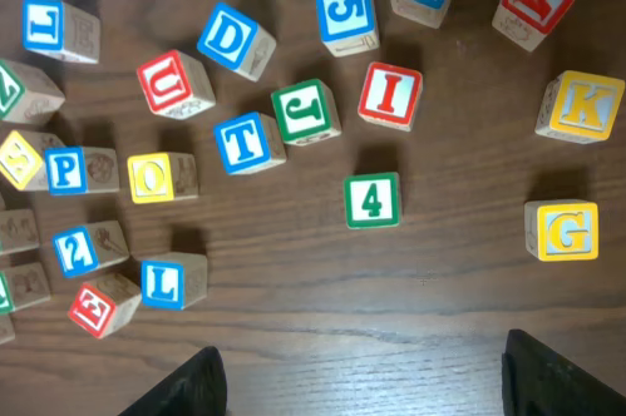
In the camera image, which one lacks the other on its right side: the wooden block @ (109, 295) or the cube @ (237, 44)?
The cube.
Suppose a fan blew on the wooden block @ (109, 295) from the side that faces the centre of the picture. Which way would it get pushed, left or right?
Left.
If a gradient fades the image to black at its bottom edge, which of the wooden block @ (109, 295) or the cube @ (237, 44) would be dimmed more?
The wooden block.
